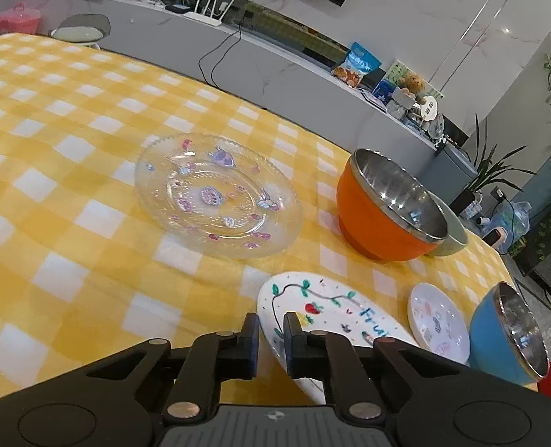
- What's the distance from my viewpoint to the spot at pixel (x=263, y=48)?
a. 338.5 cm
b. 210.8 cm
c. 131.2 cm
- c
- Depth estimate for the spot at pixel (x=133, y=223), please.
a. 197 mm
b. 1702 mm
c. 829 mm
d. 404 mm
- a
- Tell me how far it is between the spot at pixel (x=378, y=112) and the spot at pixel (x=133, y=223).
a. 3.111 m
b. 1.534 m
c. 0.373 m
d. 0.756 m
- b
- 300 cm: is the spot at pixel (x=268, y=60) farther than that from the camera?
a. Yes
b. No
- b
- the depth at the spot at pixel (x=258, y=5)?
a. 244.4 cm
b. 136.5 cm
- b
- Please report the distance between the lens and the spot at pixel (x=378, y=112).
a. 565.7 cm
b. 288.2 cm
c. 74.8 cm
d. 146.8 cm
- d
